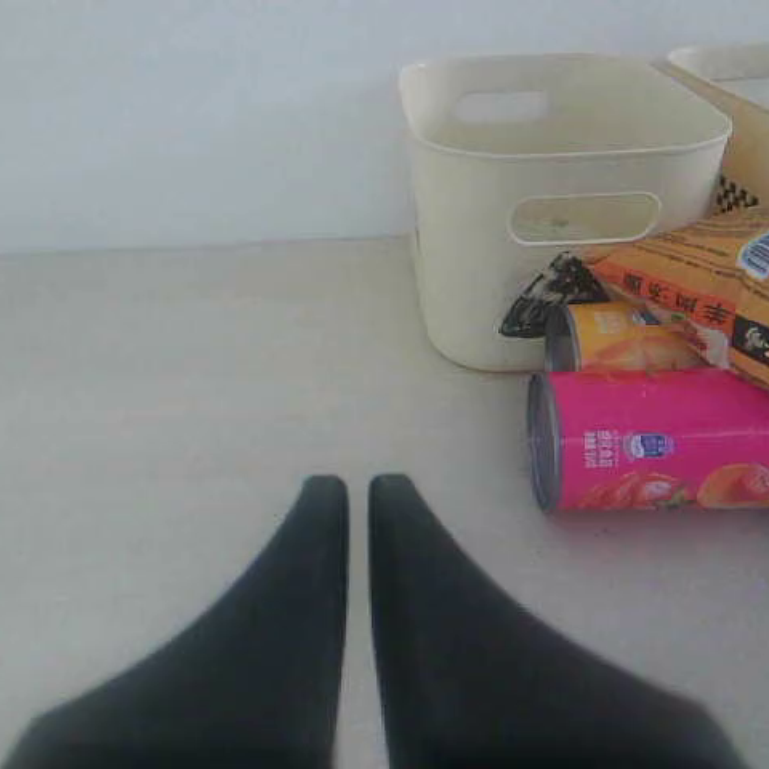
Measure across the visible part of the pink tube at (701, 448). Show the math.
Real span ≈ 6.3 cm
Edges: (700, 369), (703, 508)
Apparent span = √((703 - 700)² + (508 - 369)²) = 139 px
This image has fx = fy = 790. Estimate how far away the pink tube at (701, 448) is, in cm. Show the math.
Distance = focal length · real span / apparent span = 790 · 6.3 / 139 = 35.8 cm
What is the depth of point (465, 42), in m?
0.605
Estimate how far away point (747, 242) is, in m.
0.346
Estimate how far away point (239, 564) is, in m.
0.364
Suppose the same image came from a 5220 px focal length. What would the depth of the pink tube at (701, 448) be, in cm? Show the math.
Distance = focal length · real span / apparent span = 5220 · 6.3 / 139 = 236.6 cm
